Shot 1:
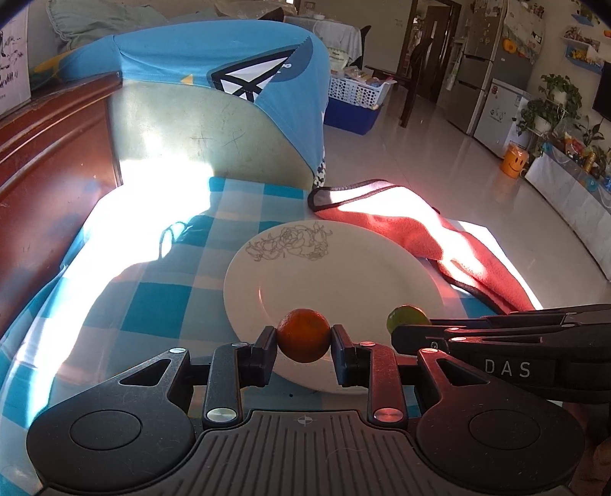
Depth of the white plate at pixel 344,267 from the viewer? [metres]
0.289 m

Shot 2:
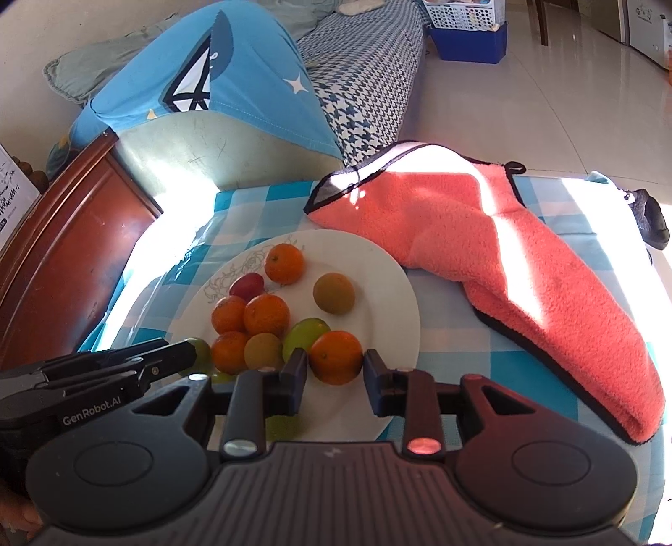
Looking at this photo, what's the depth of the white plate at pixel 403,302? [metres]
0.190 m

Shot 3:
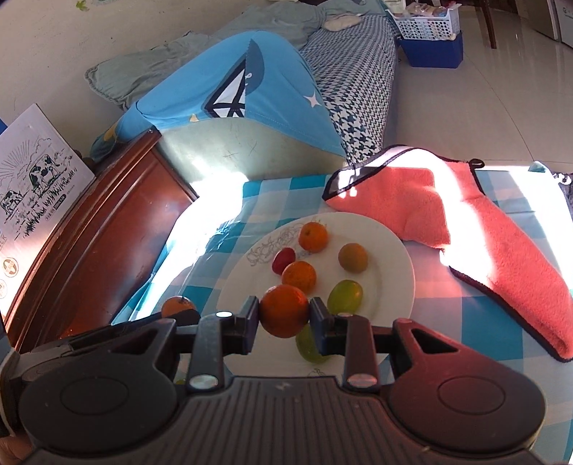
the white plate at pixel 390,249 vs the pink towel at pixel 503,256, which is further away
the white plate

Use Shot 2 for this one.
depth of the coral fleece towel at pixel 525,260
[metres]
0.148 m

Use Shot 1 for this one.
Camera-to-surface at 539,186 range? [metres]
1.687 m

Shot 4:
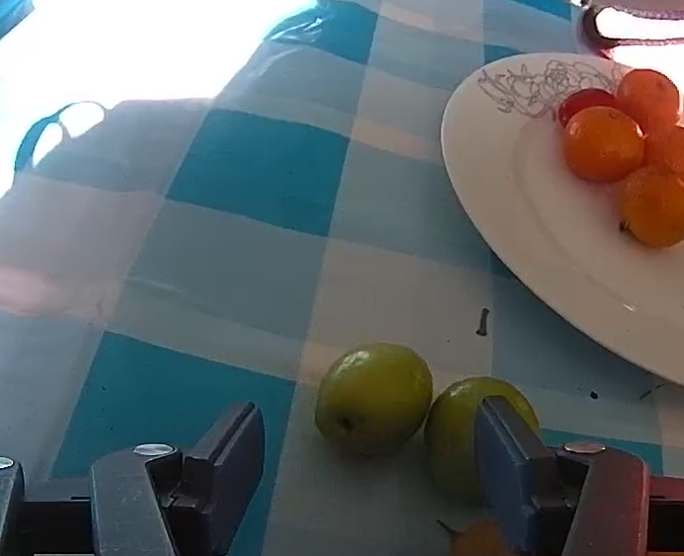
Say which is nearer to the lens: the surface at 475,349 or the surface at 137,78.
the surface at 475,349

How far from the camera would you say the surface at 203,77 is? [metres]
0.291 m

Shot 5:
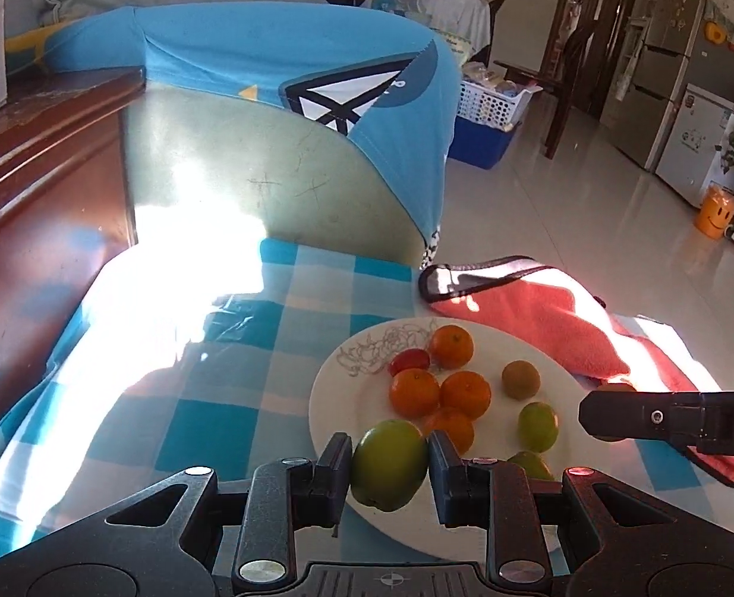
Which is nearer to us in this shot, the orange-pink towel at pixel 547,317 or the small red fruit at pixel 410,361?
the small red fruit

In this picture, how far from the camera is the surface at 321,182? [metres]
0.403 m

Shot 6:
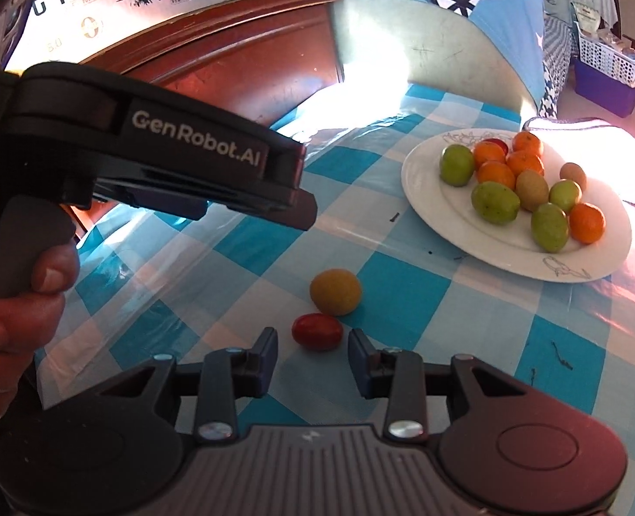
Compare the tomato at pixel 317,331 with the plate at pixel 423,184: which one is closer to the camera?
the tomato

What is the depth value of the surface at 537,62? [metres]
0.281 m

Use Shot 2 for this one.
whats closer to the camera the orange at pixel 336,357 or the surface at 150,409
the surface at 150,409

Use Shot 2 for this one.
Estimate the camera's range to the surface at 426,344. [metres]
0.184 m

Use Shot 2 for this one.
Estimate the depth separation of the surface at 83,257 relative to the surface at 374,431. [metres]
0.186 m

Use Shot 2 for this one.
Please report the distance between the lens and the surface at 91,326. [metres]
0.344 m

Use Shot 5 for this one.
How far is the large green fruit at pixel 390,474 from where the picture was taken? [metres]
0.123 m

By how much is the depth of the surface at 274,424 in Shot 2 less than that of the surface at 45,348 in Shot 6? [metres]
0.040 m

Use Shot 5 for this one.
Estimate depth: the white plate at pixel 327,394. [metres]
0.276 m

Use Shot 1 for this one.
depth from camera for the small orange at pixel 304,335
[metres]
0.139 m

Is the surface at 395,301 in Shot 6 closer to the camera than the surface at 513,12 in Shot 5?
yep

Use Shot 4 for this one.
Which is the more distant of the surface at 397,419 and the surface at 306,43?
the surface at 306,43

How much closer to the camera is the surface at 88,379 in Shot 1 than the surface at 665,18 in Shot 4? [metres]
0.238 m

